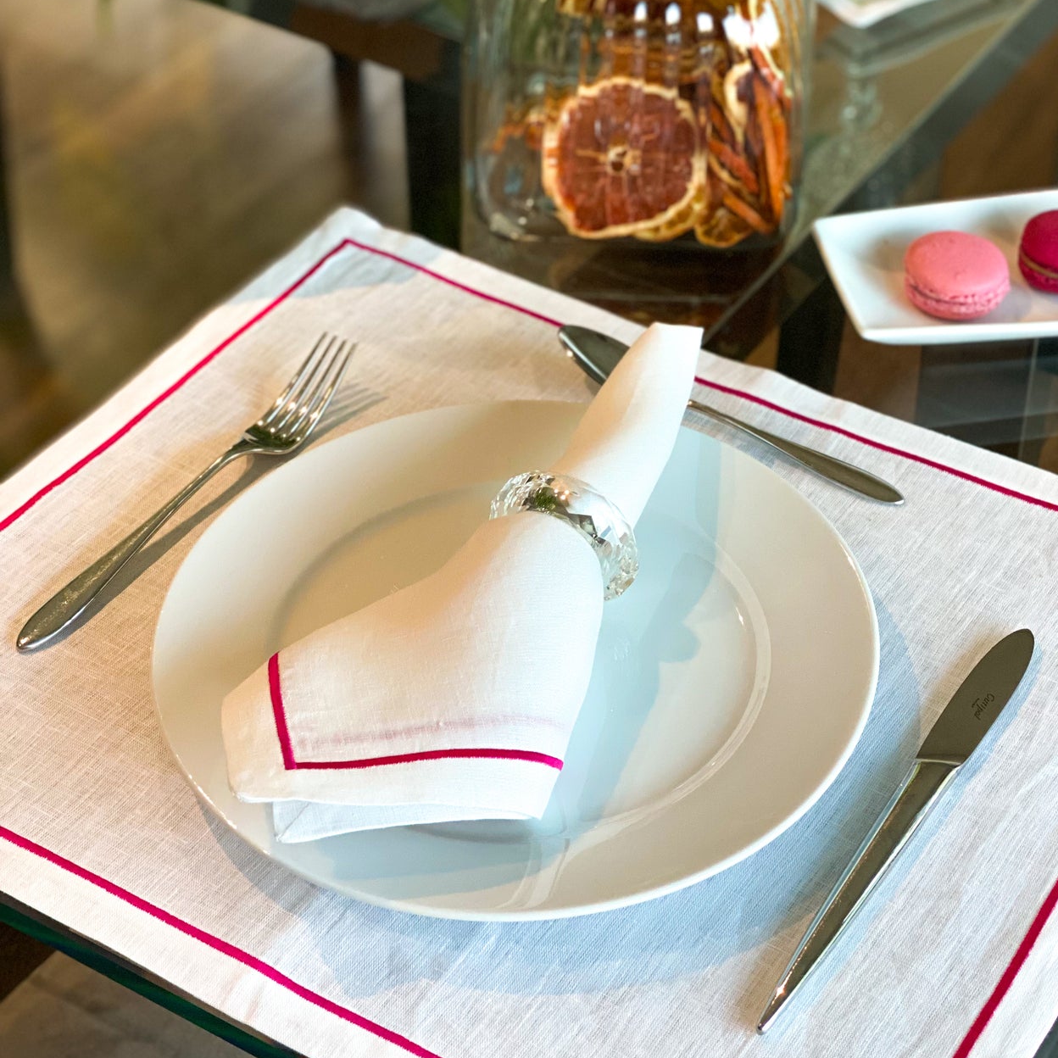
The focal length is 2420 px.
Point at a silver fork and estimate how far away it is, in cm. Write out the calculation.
Pixel: (252, 442)
Endpoints: (17, 648), (353, 347)
Apparent size = √((353 − 17)² + (648 − 347)²) = 451 px
Actual size ≈ 19.1 cm
Depth = focal length × actual size ÷ apparent size = 2420 × 19.1 ÷ 451 = 102.5 cm
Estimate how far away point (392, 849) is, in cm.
82.8
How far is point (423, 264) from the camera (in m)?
1.13
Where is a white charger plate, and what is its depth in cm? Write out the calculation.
Pixel: (659, 692)
Endpoints: (164, 609), (869, 706)
Apparent size = √((869 − 164)² + (706 − 609)²) = 712 px
Actual size ≈ 26.3 cm
Depth = focal length × actual size ÷ apparent size = 2420 × 26.3 ÷ 712 = 89.4 cm
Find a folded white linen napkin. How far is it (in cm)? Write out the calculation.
Pixel: (458, 653)
Endpoints: (286, 838), (698, 334)
Apparent size = √((698 − 286)² + (838 − 334)²) = 651 px
Actual size ≈ 22.4 cm
Depth = focal length × actual size ÷ apparent size = 2420 × 22.4 ÷ 651 = 83.3 cm
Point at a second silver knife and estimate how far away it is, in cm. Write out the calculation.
Pixel: (912, 801)
Endpoints: (758, 1030), (1026, 628)
Apparent size = √((1026 − 758)² + (1030 − 628)²) = 483 px
Actual size ≈ 17.7 cm
Depth = focal length × actual size ÷ apparent size = 2420 × 17.7 ÷ 483 = 88.7 cm
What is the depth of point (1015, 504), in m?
1.00
